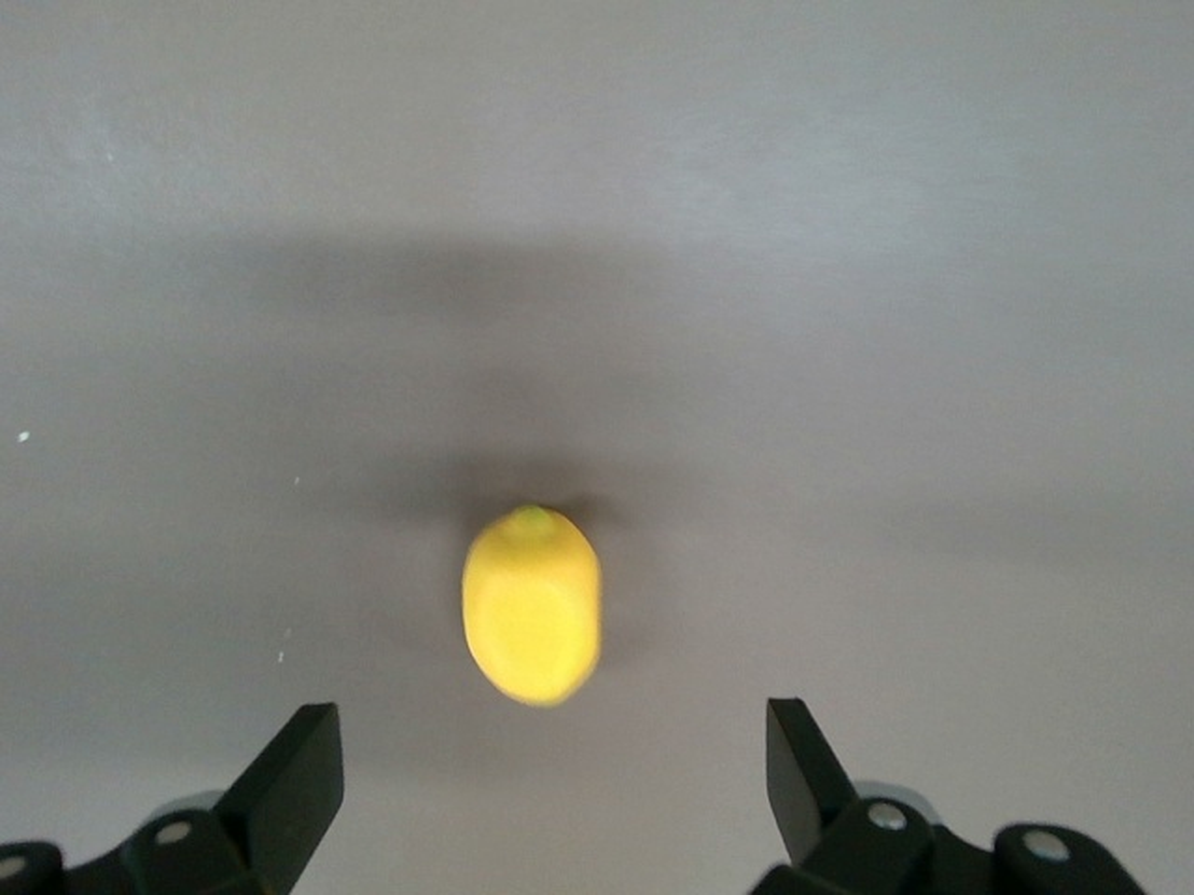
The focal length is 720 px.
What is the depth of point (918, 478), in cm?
32.4
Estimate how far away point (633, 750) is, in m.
0.37
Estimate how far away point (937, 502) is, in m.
0.33
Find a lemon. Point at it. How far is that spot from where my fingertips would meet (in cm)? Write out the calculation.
Where the fingertips would meet: pixel (554, 713), depth ~ 16.4 cm
Lemon: pixel (532, 569), depth ~ 29.0 cm
Ahead = object depth - fingertip depth = 29.0 - 16.4 = 12.6 cm
Right of the fingertips ~ -1.7 cm
Down from the fingertips ~ -1.2 cm
Straight-line distance = sqrt(ahead**2 + right**2 + down**2) = sqrt(12.6**2 + (-1.7)**2 + (-1.2)**2) = 12.8 cm
